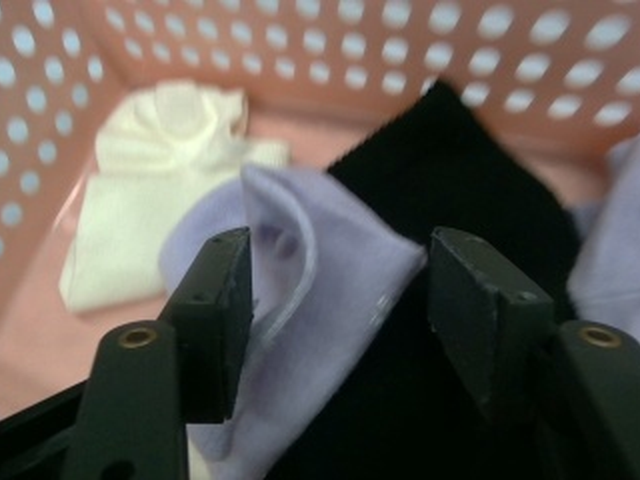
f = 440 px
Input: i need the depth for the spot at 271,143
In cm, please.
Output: That's 17.9 cm.
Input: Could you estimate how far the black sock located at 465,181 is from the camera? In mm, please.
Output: 159 mm, roughly.
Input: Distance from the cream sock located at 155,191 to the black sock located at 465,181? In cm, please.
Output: Best guess: 11.7 cm.
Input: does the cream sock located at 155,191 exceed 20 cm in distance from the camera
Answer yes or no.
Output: No.
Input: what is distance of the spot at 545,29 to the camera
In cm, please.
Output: That's 12.8 cm.
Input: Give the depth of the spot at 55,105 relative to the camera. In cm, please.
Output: Close to 17.8 cm.
